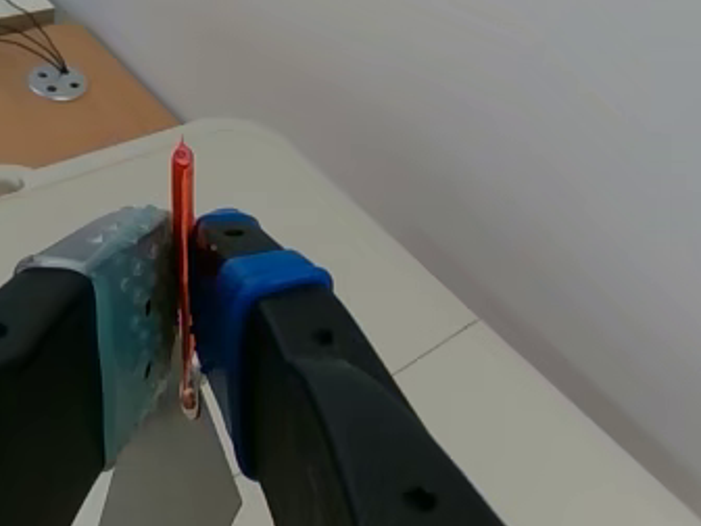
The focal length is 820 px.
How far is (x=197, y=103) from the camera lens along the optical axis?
986 millimetres

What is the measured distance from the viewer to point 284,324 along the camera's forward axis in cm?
9.4

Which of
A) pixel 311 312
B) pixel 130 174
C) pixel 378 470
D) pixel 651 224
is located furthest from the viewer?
pixel 651 224

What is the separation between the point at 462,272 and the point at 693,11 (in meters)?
0.320

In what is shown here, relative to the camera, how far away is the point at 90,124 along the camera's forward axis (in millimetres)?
965

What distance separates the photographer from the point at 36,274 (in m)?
0.097

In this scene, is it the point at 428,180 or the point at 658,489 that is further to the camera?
the point at 428,180

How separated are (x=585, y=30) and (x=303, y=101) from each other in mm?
323

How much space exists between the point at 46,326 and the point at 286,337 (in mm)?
27

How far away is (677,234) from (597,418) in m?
0.201

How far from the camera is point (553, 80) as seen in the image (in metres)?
0.669

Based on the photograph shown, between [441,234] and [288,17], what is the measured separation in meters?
0.272

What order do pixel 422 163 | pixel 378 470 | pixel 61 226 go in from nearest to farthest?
pixel 378 470
pixel 61 226
pixel 422 163

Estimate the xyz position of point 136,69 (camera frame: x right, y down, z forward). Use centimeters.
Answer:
(-28.1, -25.4, 104.1)

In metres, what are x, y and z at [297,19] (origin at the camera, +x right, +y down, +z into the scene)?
(-0.055, -0.249, 0.824)

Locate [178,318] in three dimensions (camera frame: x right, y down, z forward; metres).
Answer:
(-0.028, 0.009, 0.130)

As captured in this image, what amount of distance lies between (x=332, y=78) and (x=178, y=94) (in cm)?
26.9

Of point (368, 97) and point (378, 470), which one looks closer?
point (378, 470)

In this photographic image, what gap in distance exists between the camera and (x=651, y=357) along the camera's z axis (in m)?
0.706

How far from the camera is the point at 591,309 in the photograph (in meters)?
0.728

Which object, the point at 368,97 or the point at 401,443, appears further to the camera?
the point at 368,97

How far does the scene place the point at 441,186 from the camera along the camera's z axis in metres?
0.785

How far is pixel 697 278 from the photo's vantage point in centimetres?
65.4
